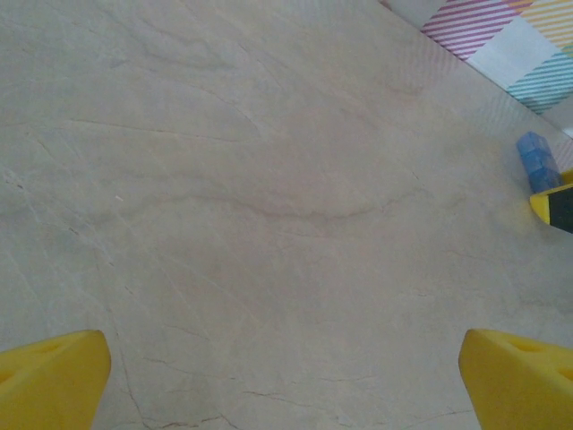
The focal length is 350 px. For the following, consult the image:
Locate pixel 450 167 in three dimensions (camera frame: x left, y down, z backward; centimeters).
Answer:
(-17.6, -5.1, -36.3)

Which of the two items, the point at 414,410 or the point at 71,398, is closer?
the point at 71,398

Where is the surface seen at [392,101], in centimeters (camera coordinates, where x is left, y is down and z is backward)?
(-11.4, -11.8, -36.0)

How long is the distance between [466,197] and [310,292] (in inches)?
8.94

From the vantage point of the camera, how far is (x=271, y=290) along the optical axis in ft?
0.69

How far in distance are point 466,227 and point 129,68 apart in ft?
1.03

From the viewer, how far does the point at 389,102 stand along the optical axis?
1.167 feet

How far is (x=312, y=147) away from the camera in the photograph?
275 millimetres

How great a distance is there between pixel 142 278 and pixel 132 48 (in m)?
0.15

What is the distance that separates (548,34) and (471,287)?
1.259ft

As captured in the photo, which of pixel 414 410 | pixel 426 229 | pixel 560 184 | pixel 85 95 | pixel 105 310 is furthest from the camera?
pixel 560 184

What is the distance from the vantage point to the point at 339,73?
13.15 inches

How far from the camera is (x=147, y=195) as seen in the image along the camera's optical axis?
19.5cm

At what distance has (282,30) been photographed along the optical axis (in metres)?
0.32

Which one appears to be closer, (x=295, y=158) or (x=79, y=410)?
(x=79, y=410)

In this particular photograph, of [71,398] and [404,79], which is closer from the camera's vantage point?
[71,398]

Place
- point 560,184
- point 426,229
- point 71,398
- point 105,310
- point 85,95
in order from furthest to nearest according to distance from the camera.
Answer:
point 560,184, point 426,229, point 85,95, point 105,310, point 71,398

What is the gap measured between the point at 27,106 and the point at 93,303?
110 millimetres

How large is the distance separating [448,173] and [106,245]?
1.051 feet

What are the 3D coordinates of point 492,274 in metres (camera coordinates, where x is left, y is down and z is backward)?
(-0.197, 0.054, -0.324)

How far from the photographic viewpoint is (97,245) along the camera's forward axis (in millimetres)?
172

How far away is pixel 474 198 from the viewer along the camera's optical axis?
1.192 ft

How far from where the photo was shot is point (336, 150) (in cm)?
28.7
